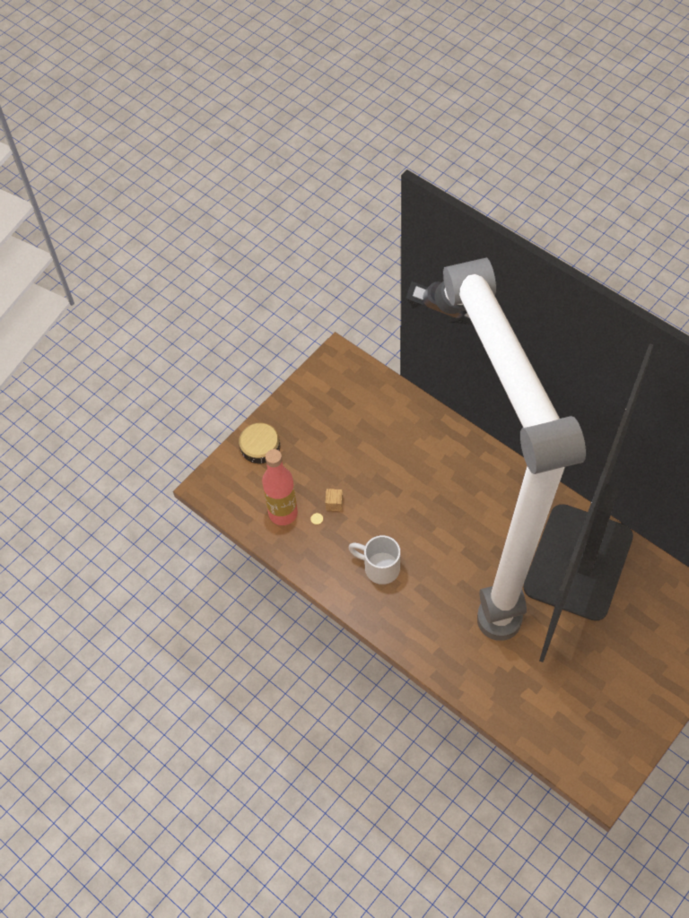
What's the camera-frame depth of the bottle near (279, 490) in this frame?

2.37 metres.

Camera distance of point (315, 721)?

3.03 metres.

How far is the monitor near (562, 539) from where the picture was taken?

2.44 metres.

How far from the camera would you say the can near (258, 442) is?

2.55 metres.

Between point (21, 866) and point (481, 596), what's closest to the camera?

Point (481, 596).

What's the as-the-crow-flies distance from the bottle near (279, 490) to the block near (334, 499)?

0.15 metres.

